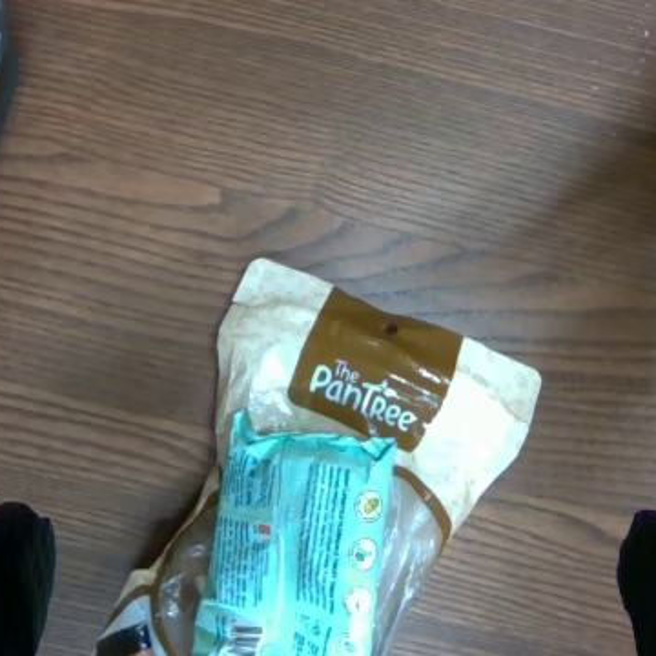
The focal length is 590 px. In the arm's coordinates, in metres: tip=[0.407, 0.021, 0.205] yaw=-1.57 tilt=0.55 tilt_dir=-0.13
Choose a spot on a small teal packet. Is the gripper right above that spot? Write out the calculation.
Small teal packet: pixel (290, 598)
Spot straight below the gripper: (294, 443)
Offset right in the picture ≈ -0.001 m
Offset up in the picture ≈ -0.064 m
Picture right, in the arm's axes = (cos(yaw), sin(yaw)) = (cos(-1.57), sin(-1.57)) = (0.001, -1.000)
Picture up, in the arm's axes = (-sin(yaw), cos(yaw)) = (1.000, 0.001)
Move = offset right × picture right + offset up × picture up = -0.001 × (0.001, -1.000) + (-0.064) × (1.000, 0.001) = (-0.064, 0.001) m
Target = tip + move = (0.407, 0.021) + (-0.064, 0.001) = (0.343, 0.022) m
Length of the move = √((-0.064)² + 0.001²) = 0.064 m
Lined up (within 0.02 m)? 0.064 ≥ 0.02, so no
